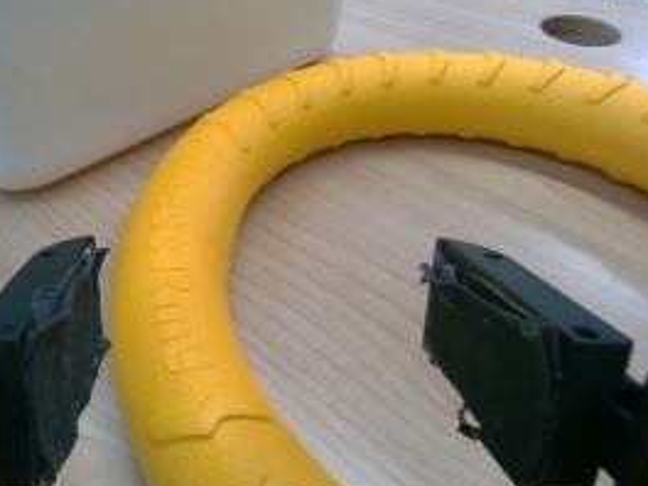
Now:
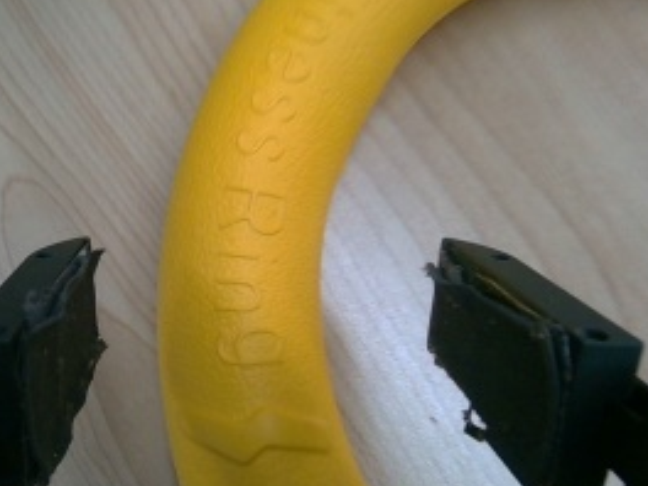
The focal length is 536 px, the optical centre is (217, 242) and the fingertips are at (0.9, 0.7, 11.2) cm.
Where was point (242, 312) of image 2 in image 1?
[178, 338]
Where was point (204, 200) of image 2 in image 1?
[134, 281]
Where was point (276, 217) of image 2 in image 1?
[186, 279]
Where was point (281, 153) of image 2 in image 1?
[179, 245]
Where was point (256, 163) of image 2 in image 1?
[164, 253]
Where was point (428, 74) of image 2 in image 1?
[271, 219]
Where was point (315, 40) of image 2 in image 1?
[184, 185]
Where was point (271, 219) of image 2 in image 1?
[183, 281]
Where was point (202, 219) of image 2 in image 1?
[134, 292]
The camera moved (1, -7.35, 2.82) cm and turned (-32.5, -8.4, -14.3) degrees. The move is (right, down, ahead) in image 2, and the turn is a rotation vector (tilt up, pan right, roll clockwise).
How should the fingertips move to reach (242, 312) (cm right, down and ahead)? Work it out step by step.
Same point in image 1: (178, 338)
Lens distortion: small
Without the rotation = (178, 338) rotated by (32.5, 8.4, 14.3) degrees = (275, 21)
Disparity in y = 21 - 312 = -291 px
Pixels from centre = 21 - 242 = -221 px
Depth = (focal length * move down - pixels from centre * move ahead) / disparity = (536 * (-7.35) - (-221) * 2.82) / (-291) = (-3939.6 - (-623.22)) / (-291) = -3316.38 / (-291) = 11.4 cm
Right of the camera = (x - centre x) * depth / focal length = (242 - 217) * 11.4 / 536 = 0.5 cm
Down from the camera = (y - centre y) * depth / focal length = (312 - 242) * 11.4 / 536 = 1.5 cm
From the fingertips = (right, down, depth) - fingertips = (0.5, 1.5, 11.4) - (0.9, 0.7, 11.2) = (-0.4, 0.8, 0.2) cm
Between the fingers? yes
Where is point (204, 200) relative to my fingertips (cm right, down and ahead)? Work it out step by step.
Same point in image 1: (134, 281)
Lens distortion: small
Without the rotation = (134, 281) rotated by (32.5, 8.4, 14.3) degrees = (243, -58)
Disparity in y = -58 - 200 = -258 px
Pixels from centre = -58 - 242 = -300 px
Depth = (focal length * move down - pixels from centre * move ahead) / disparity = (536 * (-7.35) - (-300) * 2.82) / (-258) = (-3939.6 - (-846)) / (-258) = -3093.6 / (-258) = 12.0 cm
Right of the camera = (x - centre x) * depth / focal length = (204 - 217) * 12.0 / 536 = -0.3 cm
Down from the camera = (y - centre y) * depth / focal length = (200 - 242) * 12.0 / 536 = -0.9 cm
From the fingertips = (right, down, depth) - fingertips = (-0.3, -0.9, 12.0) - (0.9, 0.7, 11.2) = (-1.2, -1.6, 0.8) cm
Between the fingers? maybe
